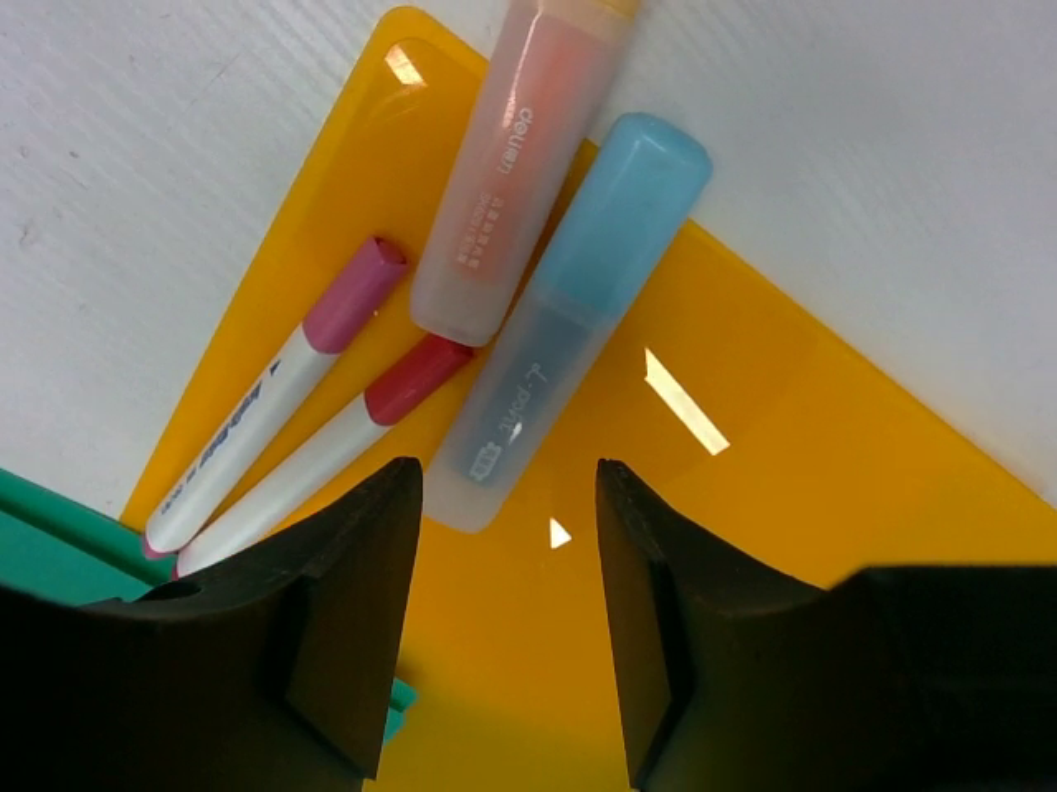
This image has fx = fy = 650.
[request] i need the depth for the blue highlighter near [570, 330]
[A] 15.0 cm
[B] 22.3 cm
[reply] [A] 15.0 cm
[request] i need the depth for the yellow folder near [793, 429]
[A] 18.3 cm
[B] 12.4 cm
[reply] [A] 18.3 cm
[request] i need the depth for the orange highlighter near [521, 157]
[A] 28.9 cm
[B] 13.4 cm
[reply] [B] 13.4 cm
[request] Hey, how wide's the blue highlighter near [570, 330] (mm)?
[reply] 22 mm
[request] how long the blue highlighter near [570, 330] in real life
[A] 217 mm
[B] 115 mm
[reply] [B] 115 mm
